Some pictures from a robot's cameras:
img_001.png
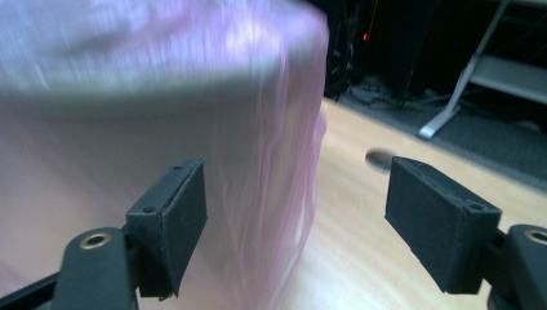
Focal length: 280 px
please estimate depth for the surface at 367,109 1.79 meters
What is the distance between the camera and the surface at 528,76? 1.44 meters
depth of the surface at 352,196 0.33 meters
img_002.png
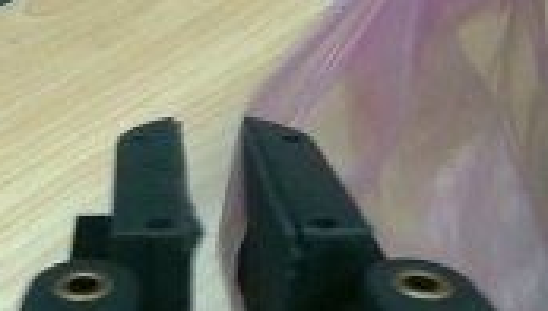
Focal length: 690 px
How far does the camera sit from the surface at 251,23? 0.34 meters
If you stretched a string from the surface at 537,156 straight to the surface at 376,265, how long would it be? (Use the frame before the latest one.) 1.77 meters
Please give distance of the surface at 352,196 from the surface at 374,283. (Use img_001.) 0.10 meters
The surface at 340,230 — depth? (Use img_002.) 0.08 meters
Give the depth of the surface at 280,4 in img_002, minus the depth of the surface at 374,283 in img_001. 0.10 meters
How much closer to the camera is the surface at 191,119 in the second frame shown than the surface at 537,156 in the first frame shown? 1.18 meters
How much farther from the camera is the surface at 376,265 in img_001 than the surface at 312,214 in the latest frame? 0.18 meters
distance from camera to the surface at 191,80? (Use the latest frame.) 0.31 meters
